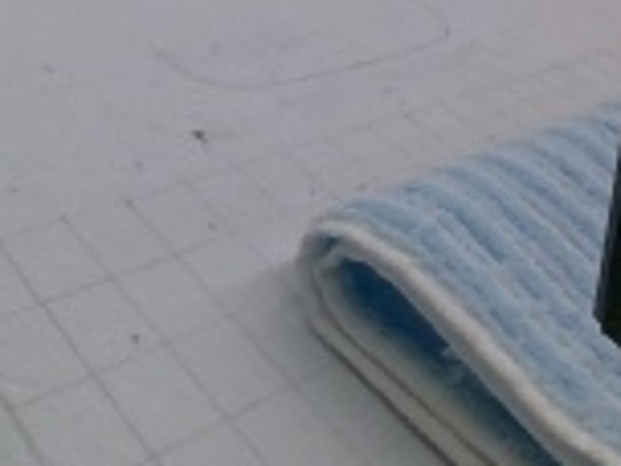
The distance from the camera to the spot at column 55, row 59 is 28.6 cm.
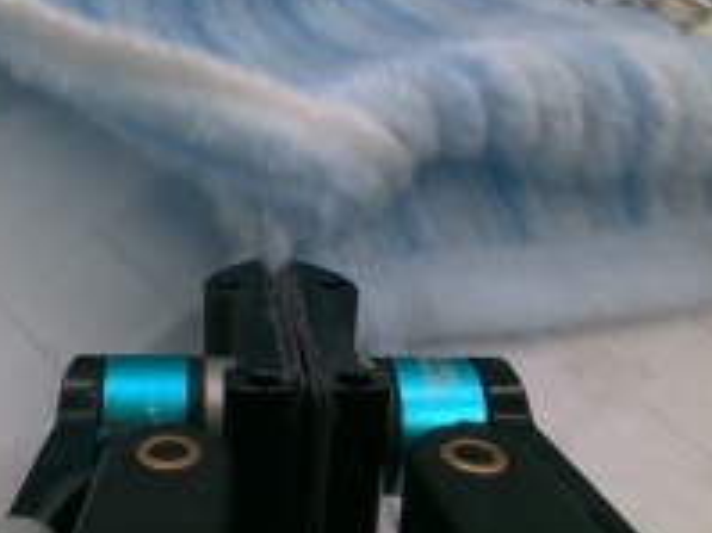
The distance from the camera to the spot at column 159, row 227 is 12.2 cm.
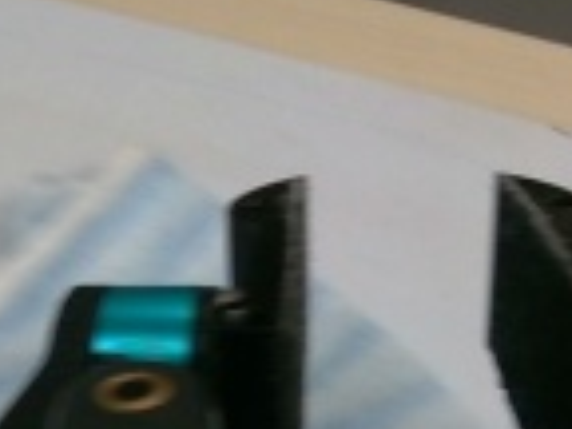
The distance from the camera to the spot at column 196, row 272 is 23.6 cm.
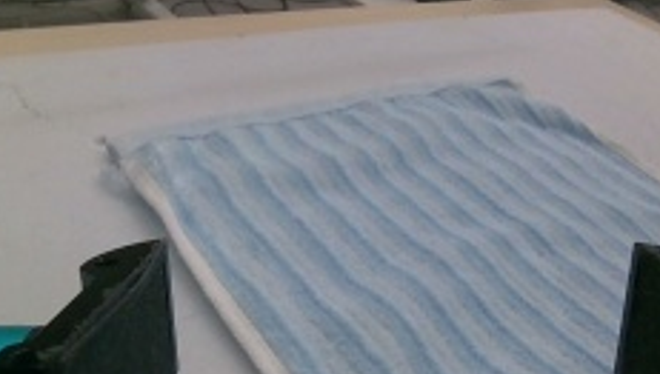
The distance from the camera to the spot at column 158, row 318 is 9.1 cm.
